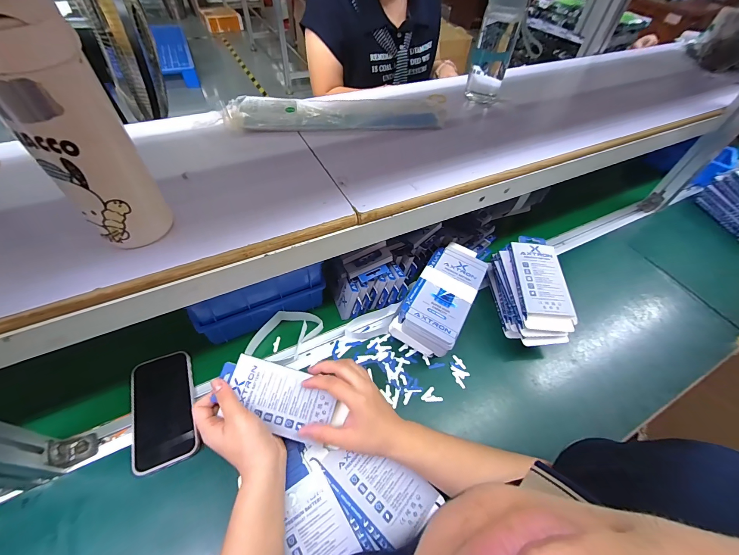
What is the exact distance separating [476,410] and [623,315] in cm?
35.3

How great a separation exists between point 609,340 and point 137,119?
1.224 metres

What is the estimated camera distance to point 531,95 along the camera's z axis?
0.918 metres

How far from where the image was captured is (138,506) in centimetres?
36.8

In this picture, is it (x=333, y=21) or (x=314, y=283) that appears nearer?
(x=314, y=283)

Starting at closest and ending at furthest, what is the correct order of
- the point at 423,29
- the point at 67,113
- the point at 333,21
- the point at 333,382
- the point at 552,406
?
the point at 67,113 → the point at 333,382 → the point at 552,406 → the point at 333,21 → the point at 423,29

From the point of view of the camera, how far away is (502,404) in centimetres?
47.0

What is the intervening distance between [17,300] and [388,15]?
996 millimetres

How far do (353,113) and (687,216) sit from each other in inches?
32.78

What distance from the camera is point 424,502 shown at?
0.384 metres

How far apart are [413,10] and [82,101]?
930mm

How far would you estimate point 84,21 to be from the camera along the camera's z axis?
2.290 ft

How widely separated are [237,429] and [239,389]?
5.4 centimetres

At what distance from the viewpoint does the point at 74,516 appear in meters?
0.359

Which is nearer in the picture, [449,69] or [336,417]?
[336,417]

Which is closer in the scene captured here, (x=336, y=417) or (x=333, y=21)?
(x=336, y=417)

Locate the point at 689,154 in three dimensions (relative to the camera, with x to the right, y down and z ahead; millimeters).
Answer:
(708, -273, 698)

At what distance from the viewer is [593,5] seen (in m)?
0.749

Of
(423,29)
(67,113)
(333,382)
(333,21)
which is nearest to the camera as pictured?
(67,113)

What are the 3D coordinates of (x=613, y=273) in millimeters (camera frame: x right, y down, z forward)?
(485, -8, 627)

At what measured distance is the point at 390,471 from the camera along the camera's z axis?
0.402m

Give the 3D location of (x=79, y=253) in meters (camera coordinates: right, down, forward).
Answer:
(-0.384, -0.032, 0.417)

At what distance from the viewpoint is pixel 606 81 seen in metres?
0.795
